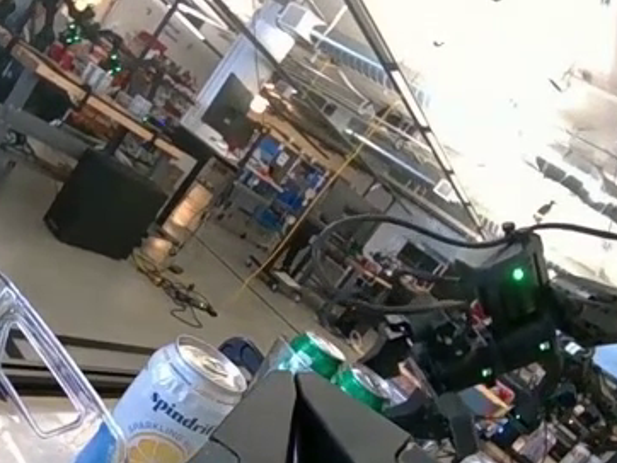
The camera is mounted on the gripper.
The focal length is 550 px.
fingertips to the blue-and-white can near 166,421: 23 centimeters.
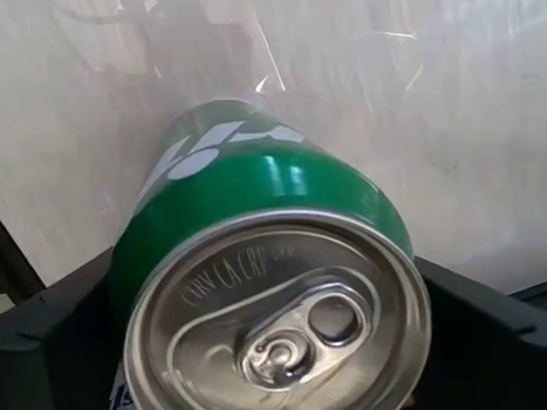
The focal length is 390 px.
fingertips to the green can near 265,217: 5 centimeters.
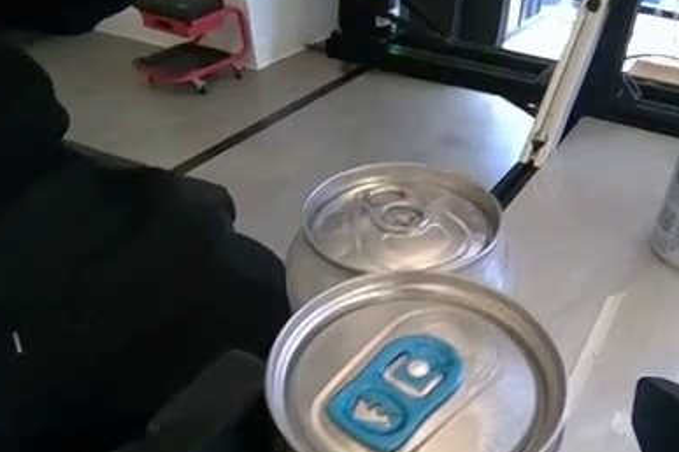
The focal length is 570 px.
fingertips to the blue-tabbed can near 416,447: 3 centimeters.
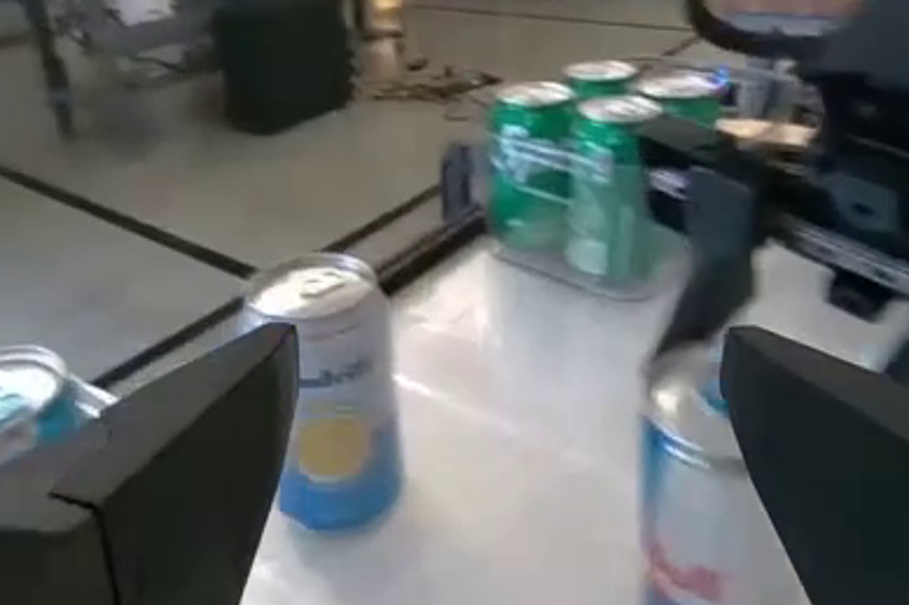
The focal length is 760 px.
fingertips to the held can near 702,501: 14 centimeters.
